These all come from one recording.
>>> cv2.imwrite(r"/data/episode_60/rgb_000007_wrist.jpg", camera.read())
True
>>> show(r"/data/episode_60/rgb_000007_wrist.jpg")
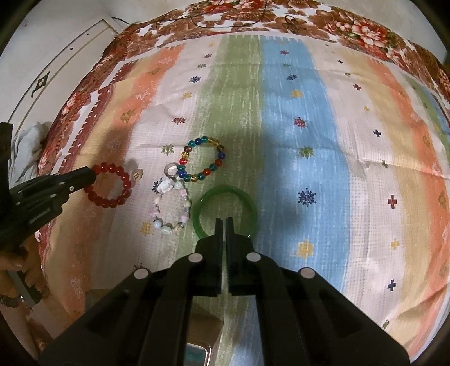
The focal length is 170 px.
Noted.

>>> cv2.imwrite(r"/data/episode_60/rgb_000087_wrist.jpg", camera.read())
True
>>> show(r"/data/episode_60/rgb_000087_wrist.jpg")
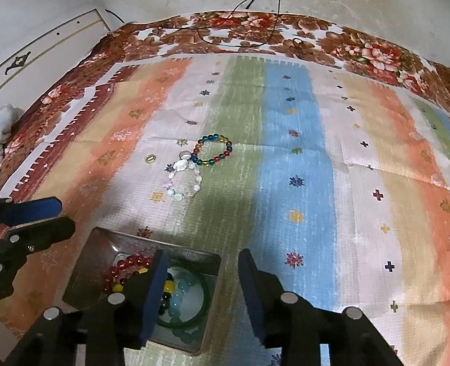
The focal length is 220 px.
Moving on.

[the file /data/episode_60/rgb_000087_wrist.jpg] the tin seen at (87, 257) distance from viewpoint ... 19.3 cm
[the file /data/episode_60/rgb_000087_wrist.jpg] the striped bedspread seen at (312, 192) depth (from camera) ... 30.4 cm
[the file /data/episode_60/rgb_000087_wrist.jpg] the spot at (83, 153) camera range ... 38.4 cm
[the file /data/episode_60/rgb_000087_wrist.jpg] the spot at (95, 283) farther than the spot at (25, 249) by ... 10.7 cm
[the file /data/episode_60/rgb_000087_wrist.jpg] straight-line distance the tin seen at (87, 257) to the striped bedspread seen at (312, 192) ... 30.0 cm
